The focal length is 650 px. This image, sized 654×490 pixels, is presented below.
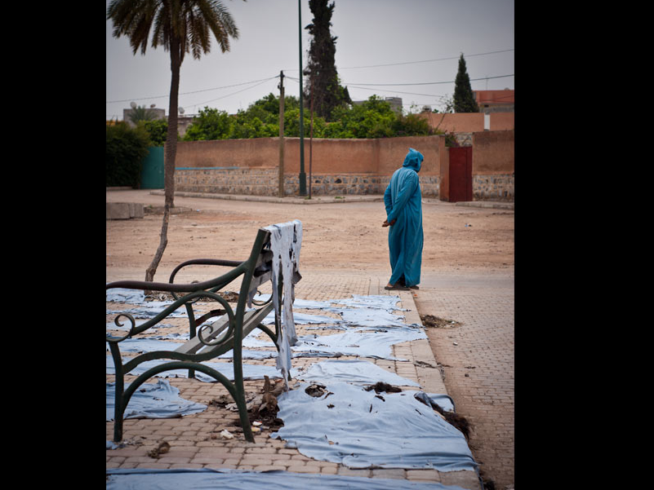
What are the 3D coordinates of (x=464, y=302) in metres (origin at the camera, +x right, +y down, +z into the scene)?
(1.66, 0.70, 7.90)

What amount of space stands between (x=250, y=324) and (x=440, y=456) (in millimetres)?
1424

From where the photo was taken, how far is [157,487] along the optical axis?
2.70 meters

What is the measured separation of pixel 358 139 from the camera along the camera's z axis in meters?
29.9

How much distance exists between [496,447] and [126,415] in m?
2.08

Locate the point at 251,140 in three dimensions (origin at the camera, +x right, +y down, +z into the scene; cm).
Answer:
(-347, -478, 2976)

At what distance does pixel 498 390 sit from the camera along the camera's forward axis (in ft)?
14.9

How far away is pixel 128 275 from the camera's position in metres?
9.77

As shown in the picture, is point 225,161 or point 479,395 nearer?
point 479,395

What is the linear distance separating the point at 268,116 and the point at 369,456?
122ft

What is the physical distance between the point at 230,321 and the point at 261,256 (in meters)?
0.42

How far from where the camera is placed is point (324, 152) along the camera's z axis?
2985 cm

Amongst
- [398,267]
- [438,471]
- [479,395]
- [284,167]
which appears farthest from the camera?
[284,167]

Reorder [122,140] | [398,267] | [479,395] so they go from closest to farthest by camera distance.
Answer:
[479,395], [398,267], [122,140]

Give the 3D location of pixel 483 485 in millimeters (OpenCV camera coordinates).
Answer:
(725, 1113, 3004)

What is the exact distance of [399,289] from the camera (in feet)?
27.9

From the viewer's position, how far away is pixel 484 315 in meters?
7.09

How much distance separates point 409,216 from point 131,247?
25.3ft

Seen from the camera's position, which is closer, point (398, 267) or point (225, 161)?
point (398, 267)

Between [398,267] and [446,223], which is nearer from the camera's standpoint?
[398,267]

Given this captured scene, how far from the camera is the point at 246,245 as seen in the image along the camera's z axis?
13791 millimetres

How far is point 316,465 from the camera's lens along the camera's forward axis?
3001 millimetres

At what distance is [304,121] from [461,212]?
16139 millimetres
